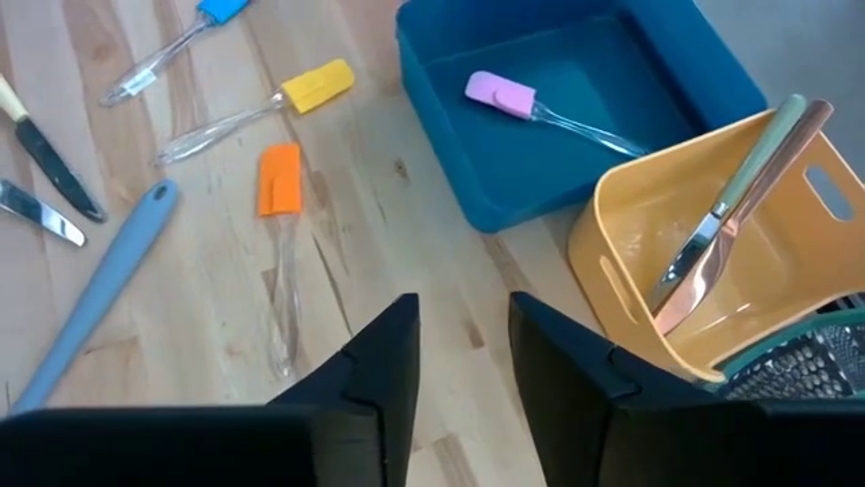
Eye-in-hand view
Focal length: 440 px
If this photo were mirrored by mistake, on which side of the utensil at (142,227) would the pale green handle at (791,110) appear, right or left? Left.
If the camera were centred on the knife at (64,180) and should pan to centre the pale green handle at (791,110), which pan direction would be an error, left or right? Left.
To come at the knife at (64,180) from its side facing the gripper, should you approach it from its right or left, in the camera's view? Right.
Sliding a ruler held flat across the picture from its bottom edge upward, which of the utensil at (142,227) or the pale green handle at (791,110) does the ruler reach first? The utensil.
